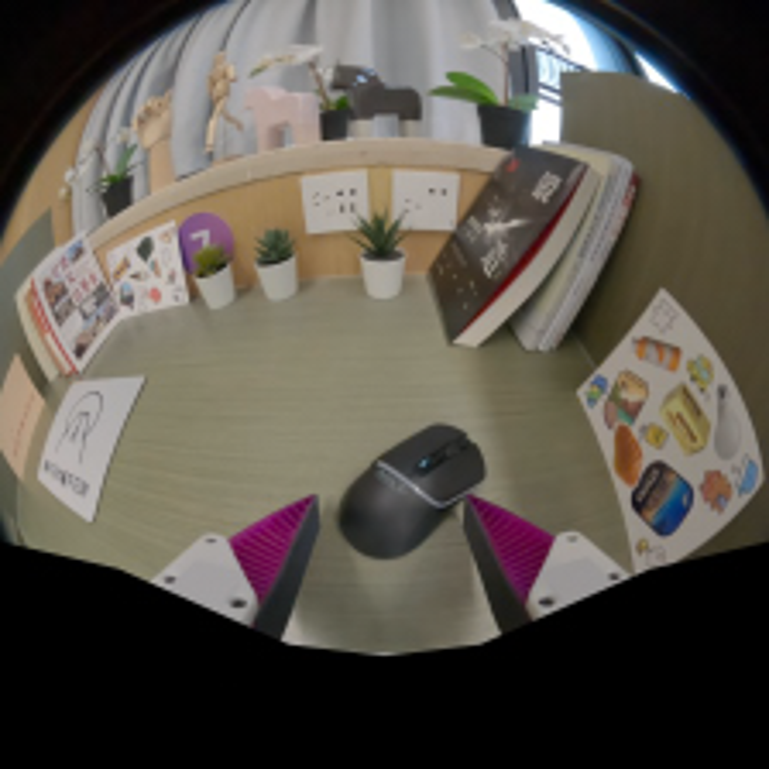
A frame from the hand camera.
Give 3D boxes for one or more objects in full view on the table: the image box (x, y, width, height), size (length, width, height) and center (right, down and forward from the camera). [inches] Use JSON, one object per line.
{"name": "black computer mouse", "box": [340, 426, 144, 134], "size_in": [4.0, 2.1, 1.4], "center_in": [0.7, 2.8, 7.4]}

